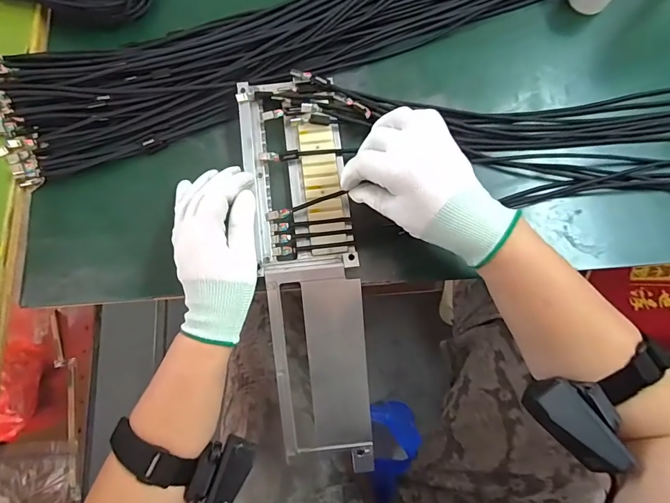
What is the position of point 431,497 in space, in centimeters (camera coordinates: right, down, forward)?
(10.1, 26.2, 43.7)

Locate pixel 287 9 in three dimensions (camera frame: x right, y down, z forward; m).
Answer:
(-0.053, -0.258, 0.422)

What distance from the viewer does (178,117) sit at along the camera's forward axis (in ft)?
1.310

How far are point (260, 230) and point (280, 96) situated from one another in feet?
0.463

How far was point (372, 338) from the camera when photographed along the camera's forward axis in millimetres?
1166

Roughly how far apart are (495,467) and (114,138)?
49.1 centimetres

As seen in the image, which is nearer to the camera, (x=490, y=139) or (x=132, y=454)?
(x=132, y=454)

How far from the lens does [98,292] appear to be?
1.190 ft

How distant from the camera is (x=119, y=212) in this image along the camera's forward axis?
0.387 metres

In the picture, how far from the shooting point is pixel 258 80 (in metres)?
0.408

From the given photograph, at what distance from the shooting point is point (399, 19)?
0.441 metres

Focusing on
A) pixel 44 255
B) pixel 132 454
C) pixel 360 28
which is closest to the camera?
pixel 132 454

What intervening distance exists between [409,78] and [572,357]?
307mm

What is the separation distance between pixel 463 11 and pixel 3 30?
19.59 inches

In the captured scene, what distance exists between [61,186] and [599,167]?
0.535 m

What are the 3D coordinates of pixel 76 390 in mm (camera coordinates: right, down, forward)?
(-447, 239, 646)

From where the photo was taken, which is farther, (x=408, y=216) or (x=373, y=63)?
(x=373, y=63)

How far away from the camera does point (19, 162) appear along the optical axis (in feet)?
1.204

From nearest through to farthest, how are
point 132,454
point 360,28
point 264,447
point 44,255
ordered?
point 132,454
point 44,255
point 360,28
point 264,447

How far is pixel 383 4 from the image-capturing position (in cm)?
43.4

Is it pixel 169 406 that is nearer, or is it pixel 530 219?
pixel 169 406

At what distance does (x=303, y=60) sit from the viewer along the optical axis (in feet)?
1.382

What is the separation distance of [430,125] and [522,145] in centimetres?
13.7
